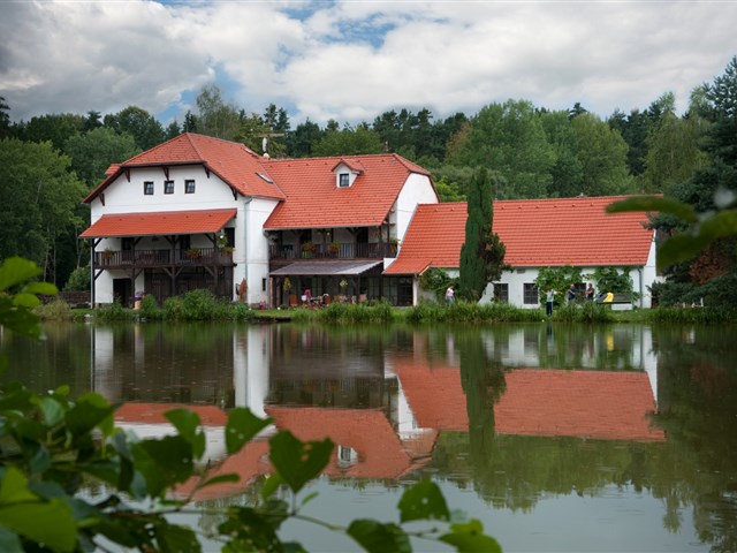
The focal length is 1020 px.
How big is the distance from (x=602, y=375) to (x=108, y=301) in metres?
37.6

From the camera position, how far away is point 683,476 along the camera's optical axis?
878cm

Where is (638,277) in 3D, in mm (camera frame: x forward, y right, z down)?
(41757, 11081, 24)

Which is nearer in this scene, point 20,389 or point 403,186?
point 20,389

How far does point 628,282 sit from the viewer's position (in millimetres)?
41449

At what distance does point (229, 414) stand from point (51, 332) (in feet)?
111

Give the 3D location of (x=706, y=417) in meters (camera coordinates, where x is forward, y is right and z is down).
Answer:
(12.19, 4.05, 1.69)

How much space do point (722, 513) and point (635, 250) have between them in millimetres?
35485

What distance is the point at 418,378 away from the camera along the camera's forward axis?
55.1ft

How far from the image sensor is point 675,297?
3239cm

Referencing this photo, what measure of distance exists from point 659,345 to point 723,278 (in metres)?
7.19

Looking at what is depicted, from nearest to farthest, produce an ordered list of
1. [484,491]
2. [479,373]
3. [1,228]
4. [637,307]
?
[484,491], [479,373], [637,307], [1,228]

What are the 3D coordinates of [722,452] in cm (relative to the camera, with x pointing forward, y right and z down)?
(991, 345, 171)

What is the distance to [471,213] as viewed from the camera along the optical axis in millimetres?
40563

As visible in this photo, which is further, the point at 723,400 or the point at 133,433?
the point at 723,400

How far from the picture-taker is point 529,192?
72474 millimetres

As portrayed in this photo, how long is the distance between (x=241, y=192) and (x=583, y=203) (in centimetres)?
1580

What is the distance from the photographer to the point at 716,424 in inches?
458

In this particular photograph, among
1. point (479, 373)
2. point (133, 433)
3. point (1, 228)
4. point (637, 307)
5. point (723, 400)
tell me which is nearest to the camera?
point (133, 433)

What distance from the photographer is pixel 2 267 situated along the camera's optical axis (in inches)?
80.0

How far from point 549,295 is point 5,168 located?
33.1m

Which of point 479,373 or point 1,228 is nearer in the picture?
point 479,373

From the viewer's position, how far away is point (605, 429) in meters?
11.3
